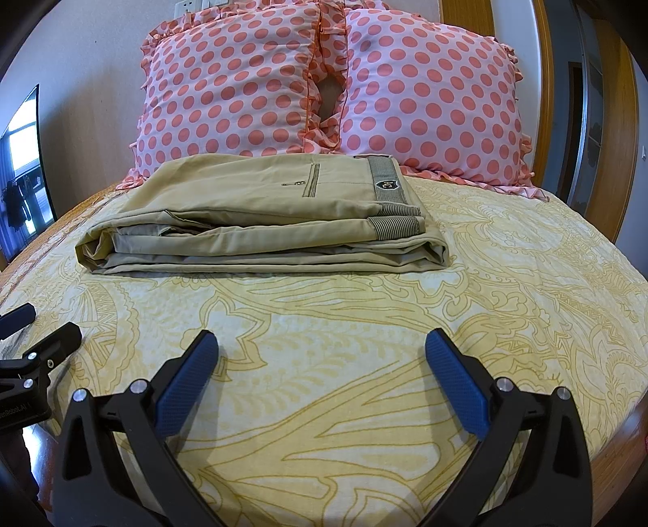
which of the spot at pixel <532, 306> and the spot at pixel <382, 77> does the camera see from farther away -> The spot at pixel <382, 77>.
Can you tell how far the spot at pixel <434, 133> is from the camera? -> 34 centimeters.
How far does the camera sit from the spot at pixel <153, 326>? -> 12 centimeters.
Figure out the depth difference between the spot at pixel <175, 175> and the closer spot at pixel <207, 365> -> 17 centimeters.
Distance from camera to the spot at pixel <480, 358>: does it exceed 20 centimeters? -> No.
